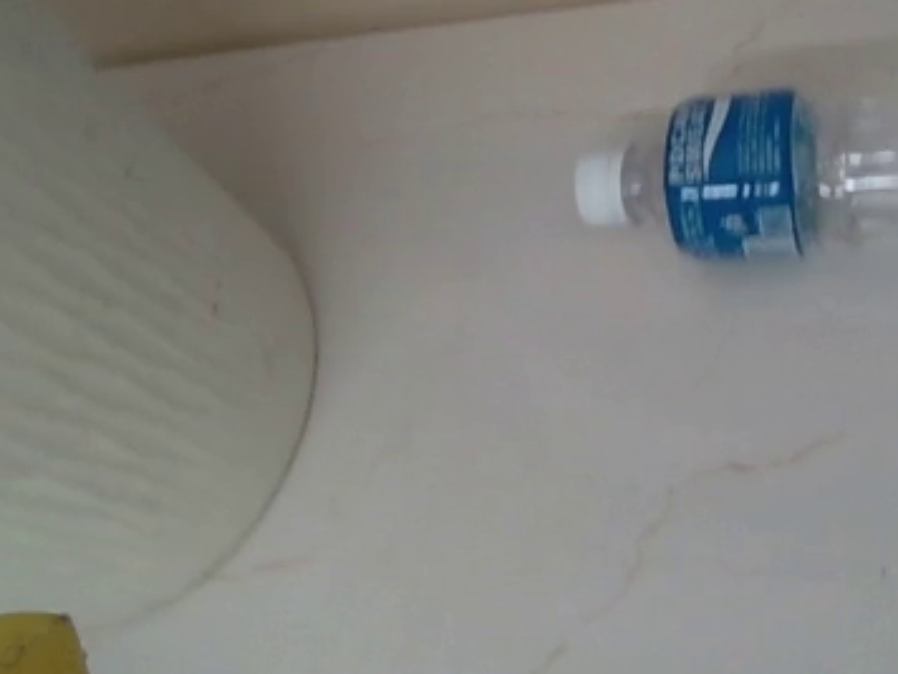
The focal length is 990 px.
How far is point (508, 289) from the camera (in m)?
0.442
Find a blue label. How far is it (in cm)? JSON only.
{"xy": [732, 170], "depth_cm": 35.6}
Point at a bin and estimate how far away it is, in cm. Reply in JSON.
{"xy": [31, 367], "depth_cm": 30.5}
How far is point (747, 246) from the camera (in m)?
0.371
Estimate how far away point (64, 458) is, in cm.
32.9
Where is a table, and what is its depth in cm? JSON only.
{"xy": [818, 566], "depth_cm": 35.2}
